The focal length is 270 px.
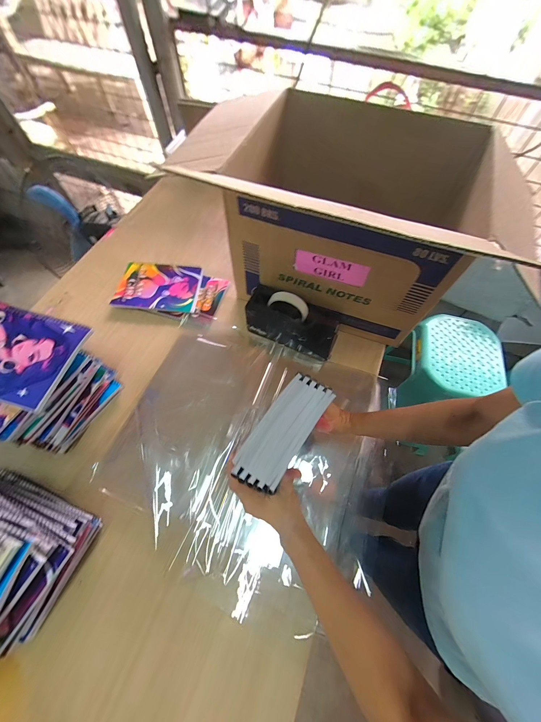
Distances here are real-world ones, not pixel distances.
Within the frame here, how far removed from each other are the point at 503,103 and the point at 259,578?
1296mm

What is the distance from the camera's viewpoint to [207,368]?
0.599m

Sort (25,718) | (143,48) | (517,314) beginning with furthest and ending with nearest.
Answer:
1. (517,314)
2. (143,48)
3. (25,718)

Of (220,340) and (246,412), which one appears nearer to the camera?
(246,412)

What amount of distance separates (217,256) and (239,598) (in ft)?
2.911

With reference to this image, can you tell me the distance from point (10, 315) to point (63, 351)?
0.427ft

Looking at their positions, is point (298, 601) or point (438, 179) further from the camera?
point (438, 179)

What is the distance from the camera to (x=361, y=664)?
281 mm

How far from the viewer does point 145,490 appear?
0.489 m

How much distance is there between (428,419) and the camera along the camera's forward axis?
41.9 cm

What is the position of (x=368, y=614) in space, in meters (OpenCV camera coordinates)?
(0.118, 0.305, 0.321)

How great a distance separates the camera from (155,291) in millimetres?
682

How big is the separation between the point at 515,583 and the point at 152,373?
600mm

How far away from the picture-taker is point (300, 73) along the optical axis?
0.825 meters

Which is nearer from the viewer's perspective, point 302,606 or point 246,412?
point 302,606

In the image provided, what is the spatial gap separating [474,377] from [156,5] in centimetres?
146.4

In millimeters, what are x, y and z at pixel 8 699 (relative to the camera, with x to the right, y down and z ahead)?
(-351, 453, 358)

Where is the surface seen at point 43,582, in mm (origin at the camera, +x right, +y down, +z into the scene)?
(-283, 276, 333)

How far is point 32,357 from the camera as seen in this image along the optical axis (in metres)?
0.413

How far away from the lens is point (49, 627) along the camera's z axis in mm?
400

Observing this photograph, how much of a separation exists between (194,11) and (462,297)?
128.9 centimetres

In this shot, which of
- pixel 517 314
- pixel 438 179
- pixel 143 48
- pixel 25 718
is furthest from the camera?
pixel 517 314

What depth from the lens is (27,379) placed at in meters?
0.396
